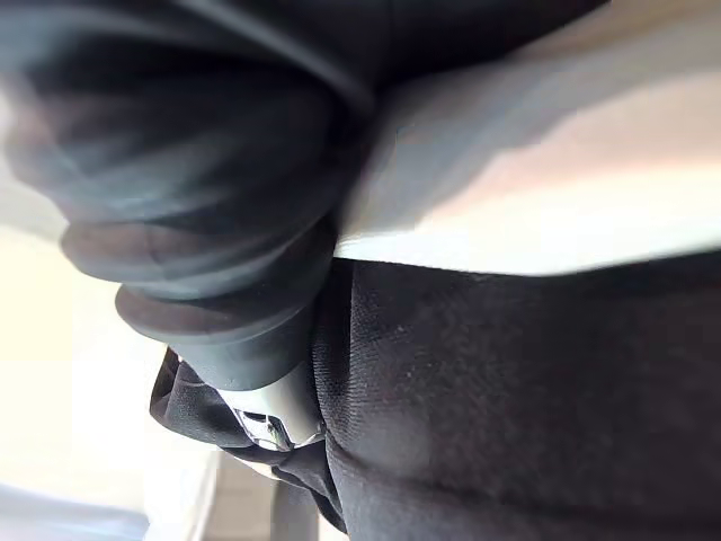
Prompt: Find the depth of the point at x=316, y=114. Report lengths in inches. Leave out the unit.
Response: 2.3

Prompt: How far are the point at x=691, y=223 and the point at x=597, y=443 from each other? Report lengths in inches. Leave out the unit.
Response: 1.4

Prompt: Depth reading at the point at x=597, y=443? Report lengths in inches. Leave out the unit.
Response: 2.1

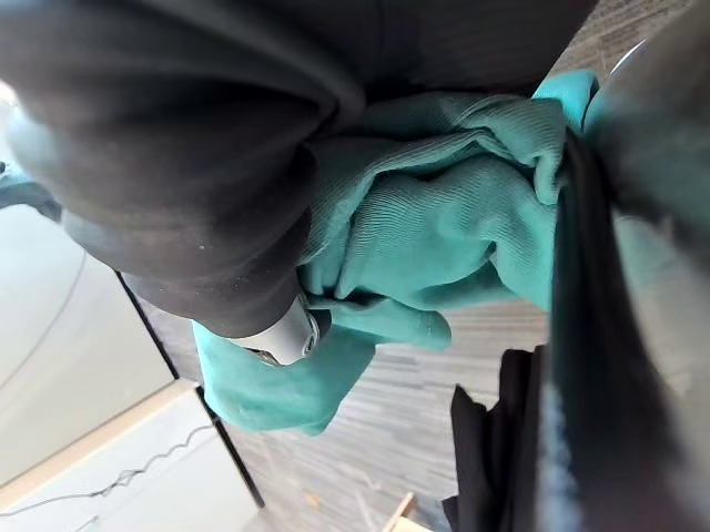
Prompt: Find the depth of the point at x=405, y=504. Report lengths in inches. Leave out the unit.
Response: 42.8

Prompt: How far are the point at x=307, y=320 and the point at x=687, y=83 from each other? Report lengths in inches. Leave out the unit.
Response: 5.1

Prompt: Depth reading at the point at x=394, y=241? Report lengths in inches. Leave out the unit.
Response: 4.0

